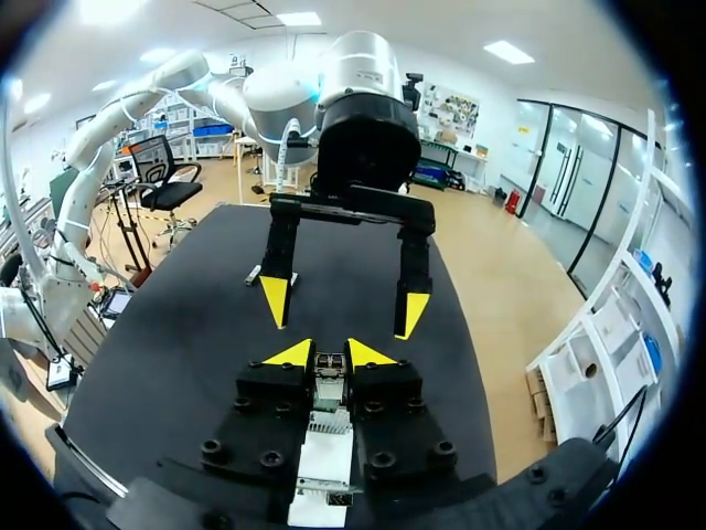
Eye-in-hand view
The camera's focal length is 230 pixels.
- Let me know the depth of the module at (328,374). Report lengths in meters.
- 0.097 m.
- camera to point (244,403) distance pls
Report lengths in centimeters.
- 6.6 cm.
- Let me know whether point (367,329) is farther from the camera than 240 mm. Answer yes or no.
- Yes.
